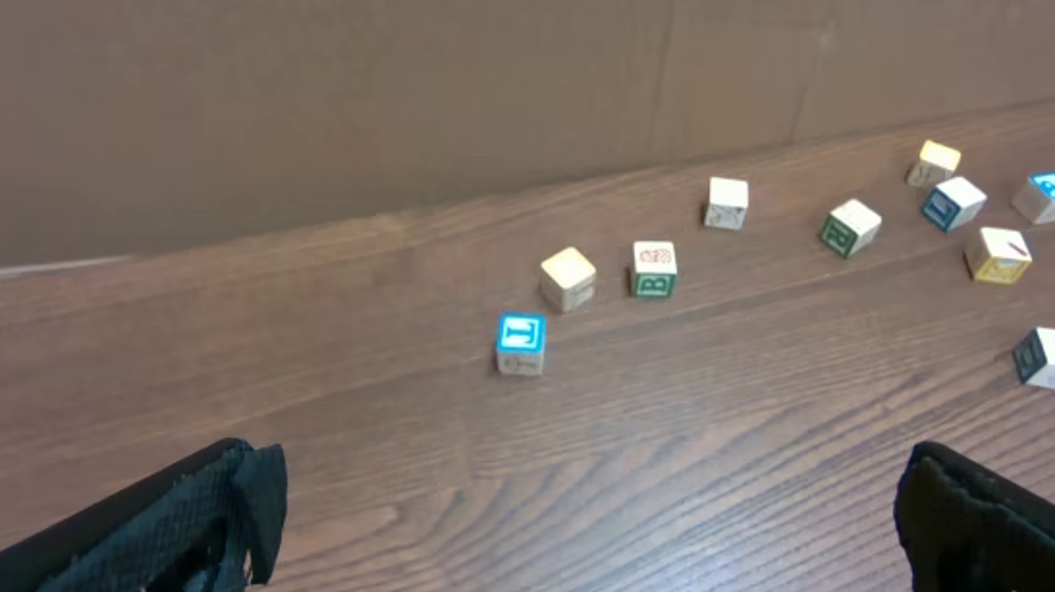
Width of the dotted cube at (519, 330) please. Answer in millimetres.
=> Roughly 32 millimetres.
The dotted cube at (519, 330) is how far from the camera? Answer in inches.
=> Roughly 16.6 inches.
